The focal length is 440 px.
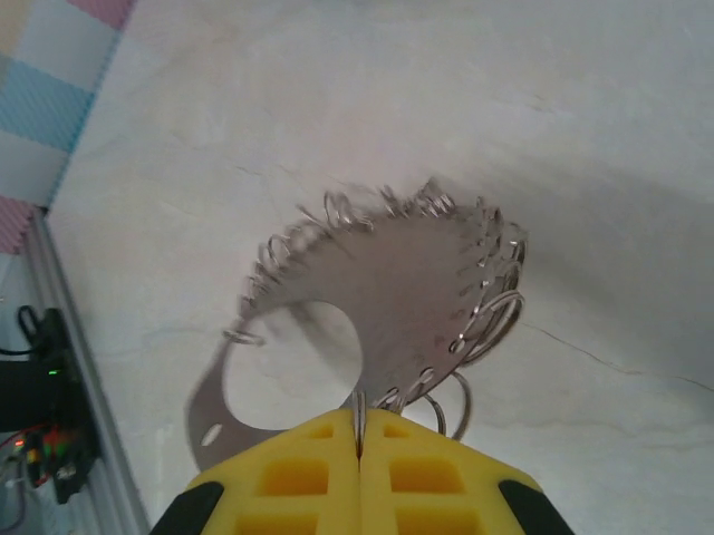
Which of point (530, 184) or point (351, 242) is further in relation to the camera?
point (351, 242)

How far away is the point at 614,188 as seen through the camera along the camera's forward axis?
0.151 metres

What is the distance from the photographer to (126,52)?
479 millimetres

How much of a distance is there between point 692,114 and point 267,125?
226 millimetres

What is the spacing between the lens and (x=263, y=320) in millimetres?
253

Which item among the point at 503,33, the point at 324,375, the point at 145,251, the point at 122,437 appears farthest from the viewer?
the point at 145,251

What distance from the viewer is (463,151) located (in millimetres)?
192

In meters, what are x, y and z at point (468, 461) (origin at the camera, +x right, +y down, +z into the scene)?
(0.018, 0.030, 0.068)

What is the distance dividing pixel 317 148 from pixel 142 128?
0.821 ft

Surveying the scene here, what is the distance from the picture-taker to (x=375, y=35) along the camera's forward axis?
0.239 m

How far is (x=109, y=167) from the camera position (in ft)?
1.474

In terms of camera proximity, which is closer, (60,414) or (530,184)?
(530,184)

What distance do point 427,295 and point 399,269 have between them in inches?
0.83

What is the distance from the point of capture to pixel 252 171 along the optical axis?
0.288 meters

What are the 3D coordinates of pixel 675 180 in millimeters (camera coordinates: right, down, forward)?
(105, -29, 141)

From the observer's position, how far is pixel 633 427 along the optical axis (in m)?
0.136

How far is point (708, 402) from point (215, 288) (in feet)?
0.842

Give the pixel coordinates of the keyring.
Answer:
(413, 295)
